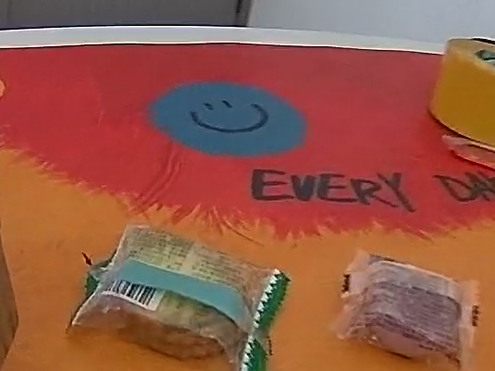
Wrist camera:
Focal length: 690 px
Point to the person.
No person visible

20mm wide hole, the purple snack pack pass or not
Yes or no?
No

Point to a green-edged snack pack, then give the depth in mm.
<179, 299>, 254mm

